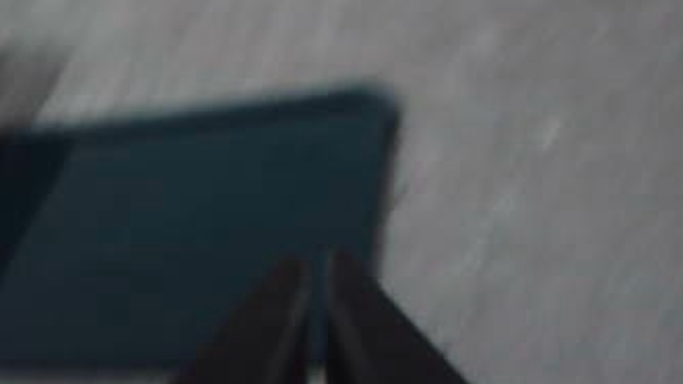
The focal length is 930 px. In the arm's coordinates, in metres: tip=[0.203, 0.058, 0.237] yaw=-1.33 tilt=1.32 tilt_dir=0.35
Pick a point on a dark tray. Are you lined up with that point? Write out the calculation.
Dark tray: pixel (153, 228)
Spot straight below the gripper: below the picture
Offset right in the picture: about -0.170 m
Offset up in the picture: about 0.240 m
Picture right, in the arm's axes = (cos(yaw), sin(yaw)) = (cos(-1.33), sin(-1.33)) = (0.238, -0.971)
Picture up, in the arm's axes = (-sin(yaw), cos(yaw)) = (0.971, 0.238)
Move = offset right * picture right + offset up * picture up = -0.170 * (0.238, -0.971) + 0.240 * (0.971, 0.238) = (0.193, 0.222) m
Goal = tip + move = (0.203, 0.058) + (0.193, 0.222) = (0.396, 0.280) m
Distance to move = sqrt(0.193^2 + 0.222^2) = 0.294 m
Lined up (within 0.02 m)? 0.294 >= 0.02, so no
